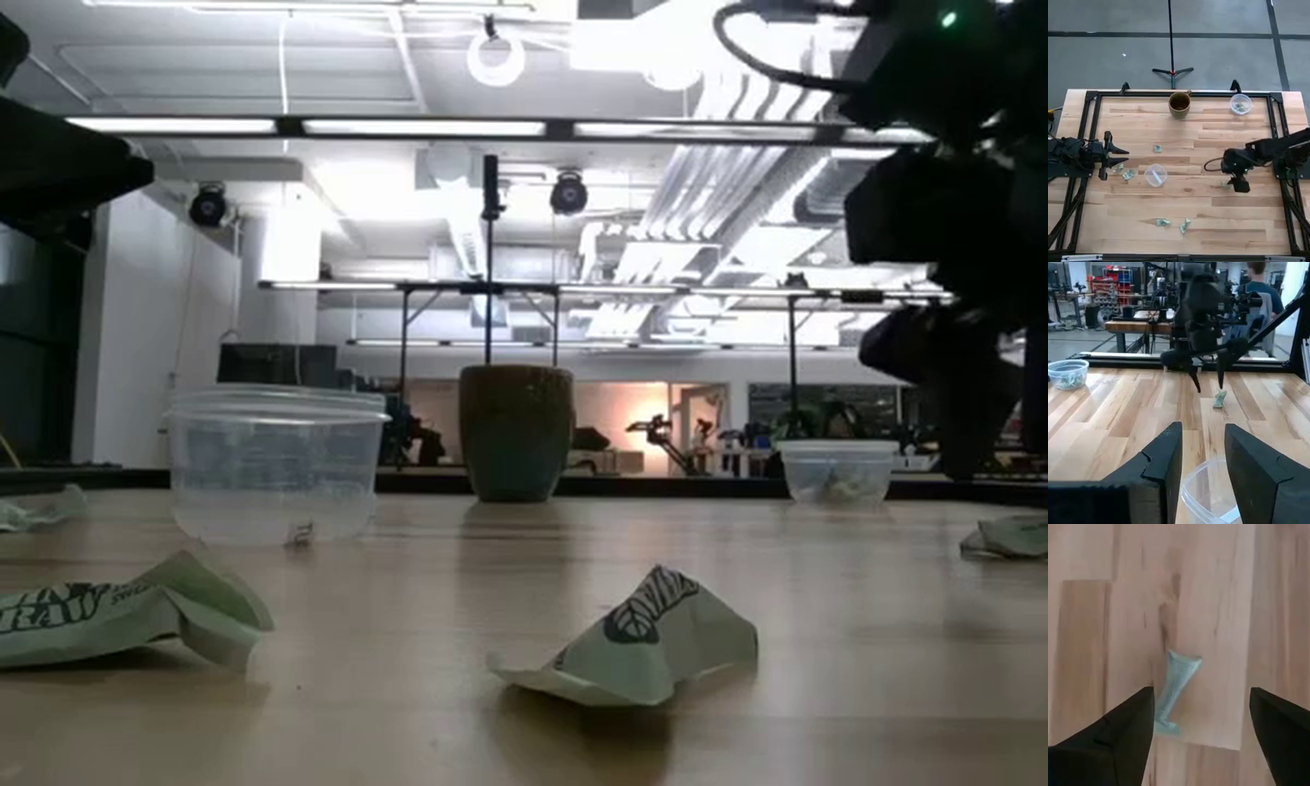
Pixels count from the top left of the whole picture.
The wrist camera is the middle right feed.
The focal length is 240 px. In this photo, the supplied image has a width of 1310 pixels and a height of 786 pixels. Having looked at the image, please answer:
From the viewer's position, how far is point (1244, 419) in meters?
0.480

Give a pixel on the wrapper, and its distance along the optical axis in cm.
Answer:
[1221, 399], 54.9 cm

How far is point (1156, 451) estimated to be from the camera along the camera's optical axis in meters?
0.077

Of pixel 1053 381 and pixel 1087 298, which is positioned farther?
pixel 1087 298

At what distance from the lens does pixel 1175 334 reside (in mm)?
695

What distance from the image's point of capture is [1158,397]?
0.572 metres

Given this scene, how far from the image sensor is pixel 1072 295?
4.549 metres

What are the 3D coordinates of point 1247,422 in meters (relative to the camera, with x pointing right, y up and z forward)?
(0.139, -0.060, 0.471)

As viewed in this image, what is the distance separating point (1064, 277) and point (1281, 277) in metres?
3.982

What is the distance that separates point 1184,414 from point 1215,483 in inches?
7.96

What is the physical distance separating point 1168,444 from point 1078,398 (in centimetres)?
52.6

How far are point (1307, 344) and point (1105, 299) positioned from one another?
178.40 inches

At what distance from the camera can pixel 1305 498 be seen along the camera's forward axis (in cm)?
4.7

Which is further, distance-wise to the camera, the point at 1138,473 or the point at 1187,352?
the point at 1187,352

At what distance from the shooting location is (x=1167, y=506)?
0.066 m

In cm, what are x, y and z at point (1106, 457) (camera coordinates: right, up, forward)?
(-11.3, -10.1, 37.0)

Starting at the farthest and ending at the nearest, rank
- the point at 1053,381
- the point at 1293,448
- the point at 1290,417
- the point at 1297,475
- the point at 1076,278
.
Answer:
the point at 1076,278 → the point at 1053,381 → the point at 1290,417 → the point at 1293,448 → the point at 1297,475

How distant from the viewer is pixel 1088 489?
3.6cm
